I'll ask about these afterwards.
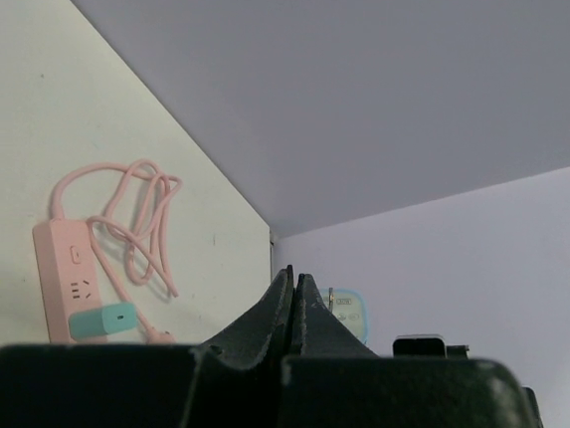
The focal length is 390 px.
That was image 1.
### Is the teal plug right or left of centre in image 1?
left

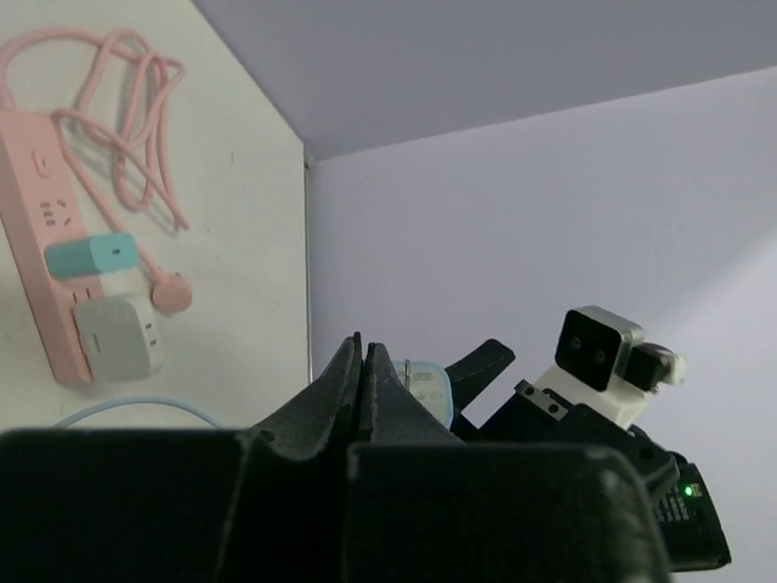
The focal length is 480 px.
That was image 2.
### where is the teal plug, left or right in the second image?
left

